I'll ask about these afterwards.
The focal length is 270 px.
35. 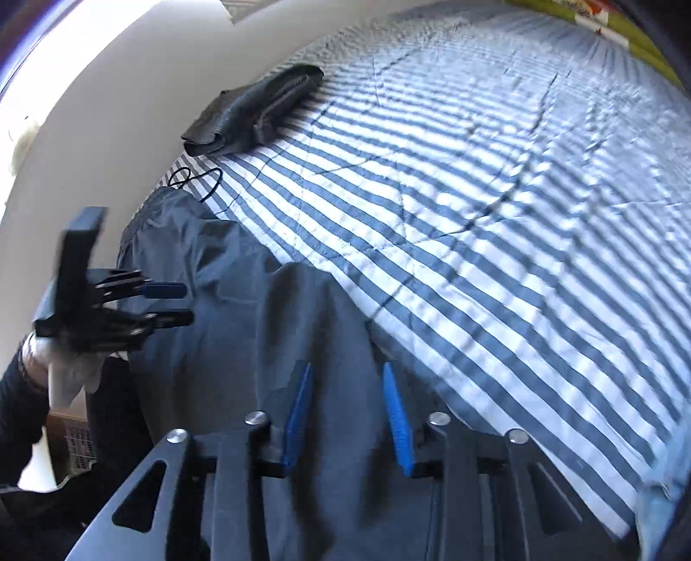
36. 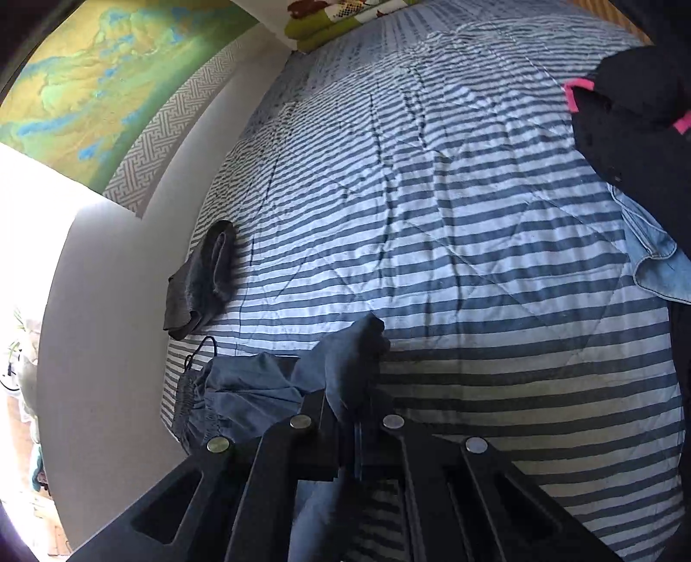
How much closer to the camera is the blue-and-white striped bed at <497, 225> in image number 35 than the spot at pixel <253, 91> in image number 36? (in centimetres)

87.2 cm

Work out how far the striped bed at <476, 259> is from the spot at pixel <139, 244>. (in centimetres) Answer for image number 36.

85.3 cm

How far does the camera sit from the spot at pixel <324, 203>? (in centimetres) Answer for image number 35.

23.7 cm

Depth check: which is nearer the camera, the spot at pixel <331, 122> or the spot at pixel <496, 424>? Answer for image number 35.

the spot at pixel <496, 424>

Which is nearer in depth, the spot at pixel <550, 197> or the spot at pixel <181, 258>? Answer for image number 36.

the spot at pixel <550, 197>

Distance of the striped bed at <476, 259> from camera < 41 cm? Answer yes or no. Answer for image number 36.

yes

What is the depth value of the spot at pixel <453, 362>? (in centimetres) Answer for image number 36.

22.5 cm

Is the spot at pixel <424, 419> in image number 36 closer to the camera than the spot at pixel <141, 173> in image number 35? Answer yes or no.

yes

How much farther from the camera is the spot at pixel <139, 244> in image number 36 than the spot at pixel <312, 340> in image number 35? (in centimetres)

46.1 cm

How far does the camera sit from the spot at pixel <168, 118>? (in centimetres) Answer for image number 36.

65.2 cm

